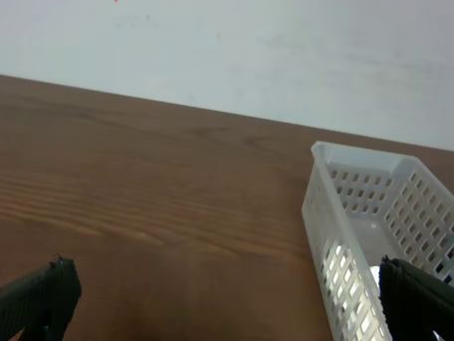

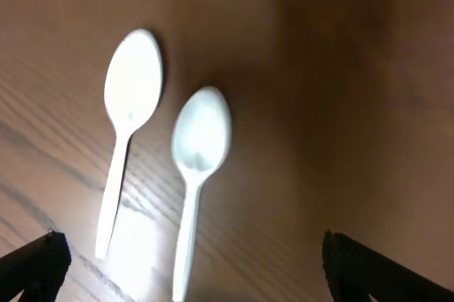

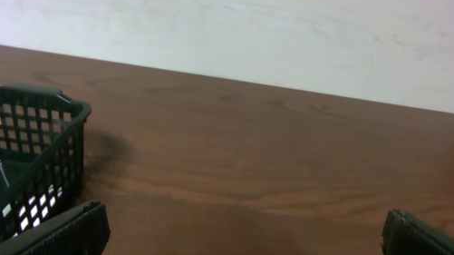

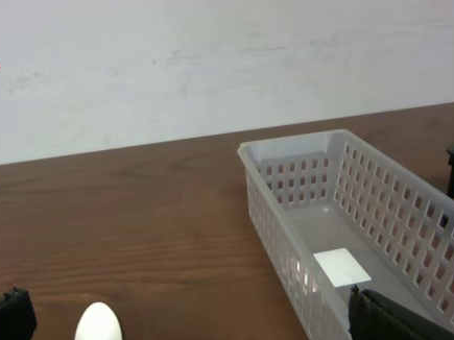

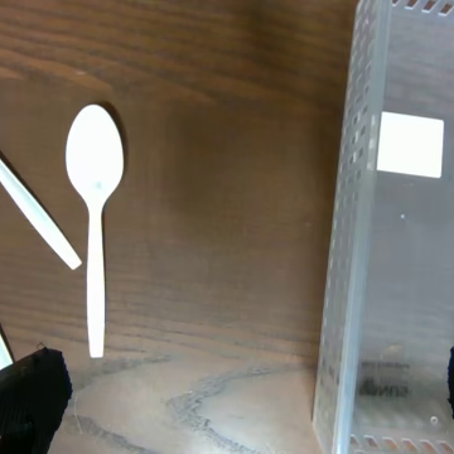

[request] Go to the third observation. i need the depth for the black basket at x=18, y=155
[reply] 31.9 cm
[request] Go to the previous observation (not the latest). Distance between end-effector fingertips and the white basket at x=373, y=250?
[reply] 31.1 cm
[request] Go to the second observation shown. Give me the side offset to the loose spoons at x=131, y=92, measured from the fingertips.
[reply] Left: 4.2 cm
